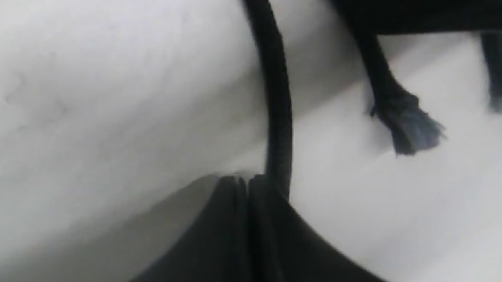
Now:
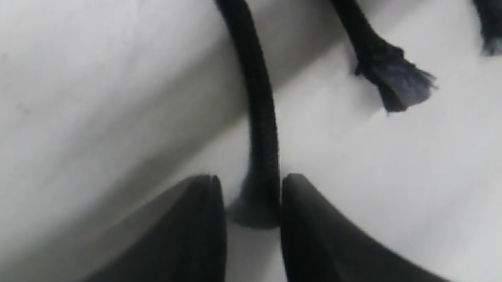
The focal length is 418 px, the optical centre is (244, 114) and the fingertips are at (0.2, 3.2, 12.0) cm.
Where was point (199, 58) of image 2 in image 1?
[229, 80]
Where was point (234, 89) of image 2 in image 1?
[257, 115]
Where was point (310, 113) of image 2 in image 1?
[325, 146]
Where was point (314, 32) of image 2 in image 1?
[337, 71]
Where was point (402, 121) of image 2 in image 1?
[409, 165]
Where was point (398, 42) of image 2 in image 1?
[415, 91]
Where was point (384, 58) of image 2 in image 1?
[399, 103]
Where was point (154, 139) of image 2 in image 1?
[179, 151]
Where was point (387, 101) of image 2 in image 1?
[397, 143]
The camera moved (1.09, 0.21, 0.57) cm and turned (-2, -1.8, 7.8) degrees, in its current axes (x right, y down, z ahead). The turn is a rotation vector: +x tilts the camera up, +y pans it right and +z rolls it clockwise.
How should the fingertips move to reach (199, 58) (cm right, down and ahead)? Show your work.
Match in image 1: (229, 80)
Lens distortion: small
With the camera's turn undone = (229, 80) rotated by (2, 1.8, -7.8) degrees = (237, 67)
Shift in x = 237 − 199 = 38 px
Pixels from centre = 237 − 244 = -7 px
Depth = (focal length × move right − pixels from centre × move ahead) ÷ shift = (418 × 1.09 − (-7) × 0.57) ÷ 38 = (455.62 − (-3.99)) ÷ 38 = 459.61 ÷ 38 = 12.1 cm
Right of the camera = (x − centre x) × depth ÷ focal length = (199 − 244) × 12.1 ÷ 418 = -1.3 cm
Down from the camera = (y − centre y) × depth ÷ focal length = (58 − 114) × 12.1 ÷ 418 = -1.6 cm
Offset = (right, down, depth) − fingertips = (-1.3, -1.6, 12.1) − (0.2, 3.2, 12.0) = (-1.5, -4.8, 0.1) cm
If I closed now, would that point be between the fingertips? no
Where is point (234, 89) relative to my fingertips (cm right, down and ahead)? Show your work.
Match in image 1: (257, 115)
Lens distortion: small
With the camera's turn undone = (257, 115) rotated by (2, 1.8, -7.8) degrees = (269, 98)
Shift in x = 269 − 234 = 35 px
Pixels from centre = 269 − 244 = 25 px
Depth = (focal length × move right − pixels from centre × move ahead) ÷ shift = (418 × 1.09 − 25 × 0.57) ÷ 35 = (455.62 − 14.25) ÷ 35 = 441.37 ÷ 35 = 12.6 cm
Right of the camera = (x − centre x) × depth ÷ focal length = (234 − 244) × 12.6 ÷ 418 = -0.3 cm
Down from the camera = (y − centre y) × depth ÷ focal length = (89 − 114) × 12.6 ÷ 418 = -0.8 cm
Offset = (right, down, depth) − fingertips = (-0.3, -0.8, 12.6) − (0.2, 3.2, 12.0) = (-0.5, -4.0, 0.6) cm
If I closed now, would that point be between the fingertips? no
